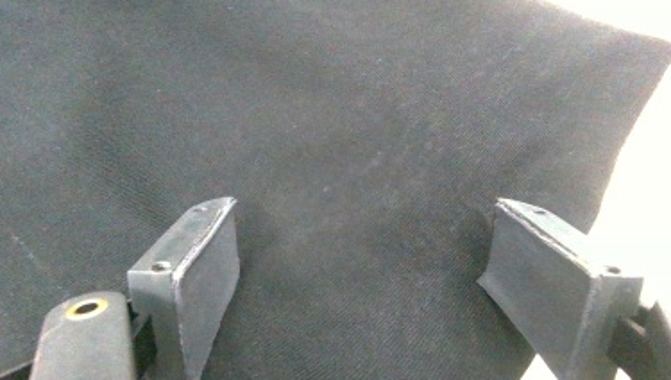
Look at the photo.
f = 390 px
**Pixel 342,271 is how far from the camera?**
105 mm

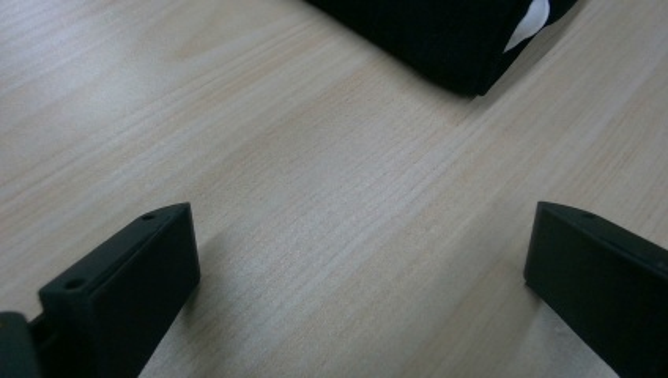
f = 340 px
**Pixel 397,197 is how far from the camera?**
112 mm

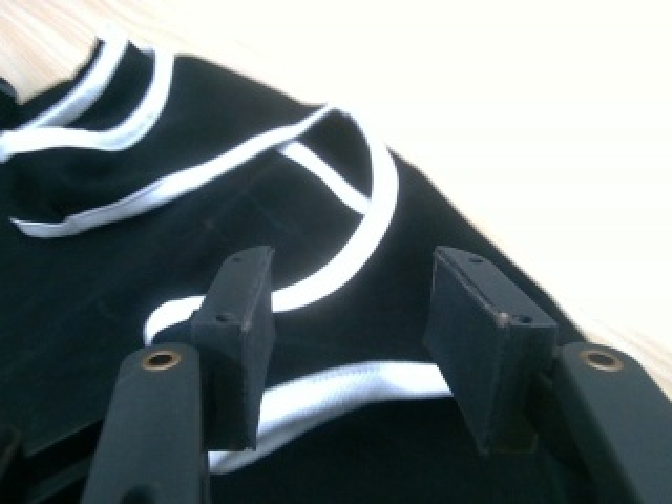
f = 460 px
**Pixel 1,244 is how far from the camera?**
204 mm

